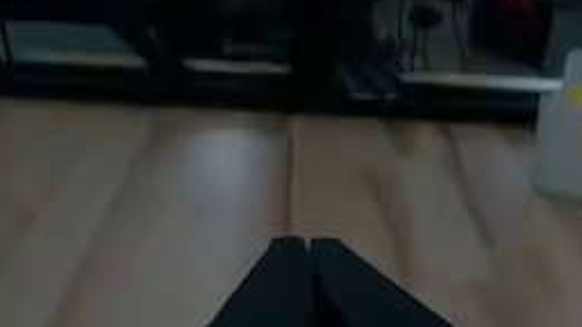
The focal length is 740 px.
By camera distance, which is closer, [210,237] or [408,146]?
[210,237]

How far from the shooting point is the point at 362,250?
51.6 centimetres

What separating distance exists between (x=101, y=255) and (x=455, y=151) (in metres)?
0.361

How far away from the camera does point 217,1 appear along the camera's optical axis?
1059 mm

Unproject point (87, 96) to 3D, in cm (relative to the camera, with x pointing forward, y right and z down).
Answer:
(77.2, -21.8, -7.1)

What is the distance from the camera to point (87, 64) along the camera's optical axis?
82.5 centimetres

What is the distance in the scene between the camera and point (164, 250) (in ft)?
1.628

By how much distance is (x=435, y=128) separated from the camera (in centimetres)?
75.8

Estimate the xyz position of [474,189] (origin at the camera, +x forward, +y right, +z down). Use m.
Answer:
(0.623, 0.149, 0.021)

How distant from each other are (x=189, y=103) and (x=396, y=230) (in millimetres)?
312

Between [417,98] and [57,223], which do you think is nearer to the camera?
[57,223]

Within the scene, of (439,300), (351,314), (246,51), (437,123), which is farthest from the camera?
(246,51)

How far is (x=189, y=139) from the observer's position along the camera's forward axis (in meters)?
0.682

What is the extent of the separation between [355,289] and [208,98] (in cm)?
69.9

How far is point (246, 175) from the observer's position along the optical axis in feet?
2.035

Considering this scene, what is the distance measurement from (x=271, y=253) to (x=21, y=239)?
1.434 feet

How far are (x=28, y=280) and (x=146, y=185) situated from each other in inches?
6.10

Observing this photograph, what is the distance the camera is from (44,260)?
1.559 ft

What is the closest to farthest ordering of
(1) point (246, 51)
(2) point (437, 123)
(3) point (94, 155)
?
1. (3) point (94, 155)
2. (2) point (437, 123)
3. (1) point (246, 51)

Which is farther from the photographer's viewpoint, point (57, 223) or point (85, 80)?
point (85, 80)

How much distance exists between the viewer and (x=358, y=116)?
0.772 m

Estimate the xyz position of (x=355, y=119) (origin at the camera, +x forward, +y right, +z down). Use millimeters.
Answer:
(764, 64, -46)

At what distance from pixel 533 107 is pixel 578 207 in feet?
0.666
